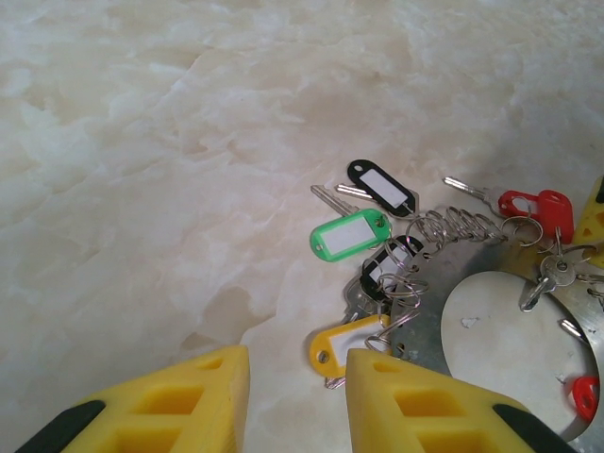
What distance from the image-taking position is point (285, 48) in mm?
288

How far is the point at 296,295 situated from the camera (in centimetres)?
19.2

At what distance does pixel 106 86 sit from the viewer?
242 millimetres

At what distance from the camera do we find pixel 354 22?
1.052ft

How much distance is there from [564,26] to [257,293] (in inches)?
16.65

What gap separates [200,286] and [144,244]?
0.038m

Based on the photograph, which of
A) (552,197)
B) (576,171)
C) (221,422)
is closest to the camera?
(221,422)

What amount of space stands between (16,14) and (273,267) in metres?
0.261

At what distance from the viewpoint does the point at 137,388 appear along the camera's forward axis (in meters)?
0.069

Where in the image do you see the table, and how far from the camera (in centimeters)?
(142,142), 22.4 centimeters

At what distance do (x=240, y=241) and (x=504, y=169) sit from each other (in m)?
0.194

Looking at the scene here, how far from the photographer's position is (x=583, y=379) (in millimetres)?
191

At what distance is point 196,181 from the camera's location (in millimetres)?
217

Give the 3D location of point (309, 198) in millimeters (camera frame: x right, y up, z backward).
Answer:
(8, 18, -223)

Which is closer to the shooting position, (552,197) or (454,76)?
(552,197)

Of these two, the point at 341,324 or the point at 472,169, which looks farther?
the point at 472,169

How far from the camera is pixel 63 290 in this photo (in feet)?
0.575

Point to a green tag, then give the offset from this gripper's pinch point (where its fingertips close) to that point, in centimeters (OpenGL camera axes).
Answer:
(351,233), offset (3.1, 3.2, -11.8)

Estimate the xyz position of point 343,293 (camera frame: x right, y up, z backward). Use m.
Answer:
(0.026, -0.034, -0.197)

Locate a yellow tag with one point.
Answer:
(349,342)

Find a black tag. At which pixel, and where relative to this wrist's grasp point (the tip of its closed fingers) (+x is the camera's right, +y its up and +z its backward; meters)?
(382, 184), offset (0.054, 0.062, -0.139)
